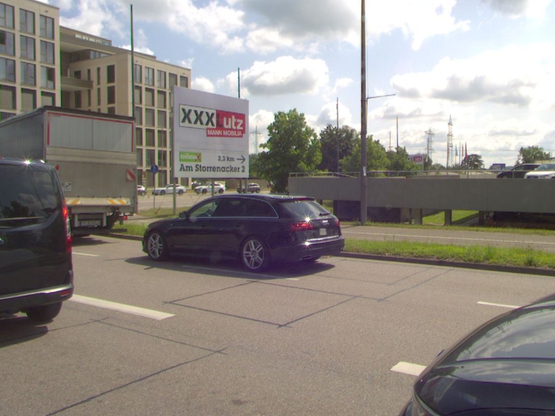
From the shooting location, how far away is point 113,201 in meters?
15.0

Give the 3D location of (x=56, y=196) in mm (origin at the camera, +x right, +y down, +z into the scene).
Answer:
(-2394, -124, 5553)

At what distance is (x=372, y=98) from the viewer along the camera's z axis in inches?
624

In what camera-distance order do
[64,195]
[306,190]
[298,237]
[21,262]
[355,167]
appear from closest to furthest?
[21,262], [64,195], [298,237], [306,190], [355,167]

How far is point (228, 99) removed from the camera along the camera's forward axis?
25.7 metres

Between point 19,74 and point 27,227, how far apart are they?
74.8 m

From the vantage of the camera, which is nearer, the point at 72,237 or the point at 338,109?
the point at 72,237

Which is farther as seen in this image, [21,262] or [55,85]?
[55,85]

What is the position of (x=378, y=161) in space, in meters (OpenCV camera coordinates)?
(10.67, -4.67, 48.73)

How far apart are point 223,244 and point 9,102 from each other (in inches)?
2796

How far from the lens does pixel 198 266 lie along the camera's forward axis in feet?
32.3

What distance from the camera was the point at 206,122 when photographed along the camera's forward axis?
24.7 m

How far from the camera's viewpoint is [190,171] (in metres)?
24.1

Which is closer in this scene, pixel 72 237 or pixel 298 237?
pixel 72 237

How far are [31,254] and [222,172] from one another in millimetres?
20496

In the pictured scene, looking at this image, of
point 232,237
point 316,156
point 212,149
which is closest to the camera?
point 232,237

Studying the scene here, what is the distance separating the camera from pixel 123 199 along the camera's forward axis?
15.3 m

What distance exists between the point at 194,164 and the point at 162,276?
15837 millimetres

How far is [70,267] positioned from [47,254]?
0.27m

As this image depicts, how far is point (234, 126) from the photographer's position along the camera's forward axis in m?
26.1

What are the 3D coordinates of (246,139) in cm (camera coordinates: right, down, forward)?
(-165, -370, 2684)

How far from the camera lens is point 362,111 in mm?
16112

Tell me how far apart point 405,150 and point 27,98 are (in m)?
53.4
